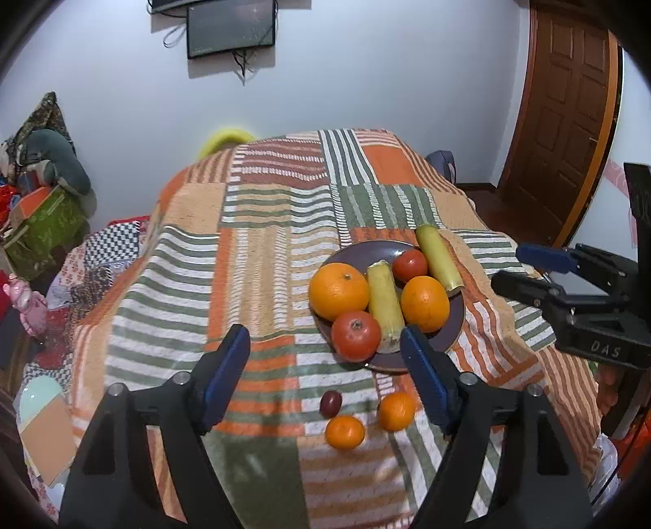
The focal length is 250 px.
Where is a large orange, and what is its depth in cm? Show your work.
Pixel: (337, 289)
Opposite edges: (309, 300), (366, 279)
Apparent size = √((366 - 309)² + (300 - 279)²) = 61 px
Real size ≈ 6.5 cm
Depth = focal length × real size / apparent size = 250 × 6.5 / 61 = 26.6 cm
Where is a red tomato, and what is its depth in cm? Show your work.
Pixel: (356, 331)
Opposite edges: (331, 336), (381, 336)
Apparent size = 381 - 331 = 50 px
Real size ≈ 4.5 cm
Depth = focal length × real size / apparent size = 250 × 4.5 / 50 = 22.5 cm
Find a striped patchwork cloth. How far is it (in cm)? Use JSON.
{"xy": [243, 228], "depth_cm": 38.2}
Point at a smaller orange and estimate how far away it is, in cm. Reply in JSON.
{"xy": [396, 410], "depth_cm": 18.0}
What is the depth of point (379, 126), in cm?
126.6
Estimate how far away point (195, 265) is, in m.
0.323
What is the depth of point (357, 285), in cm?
26.0
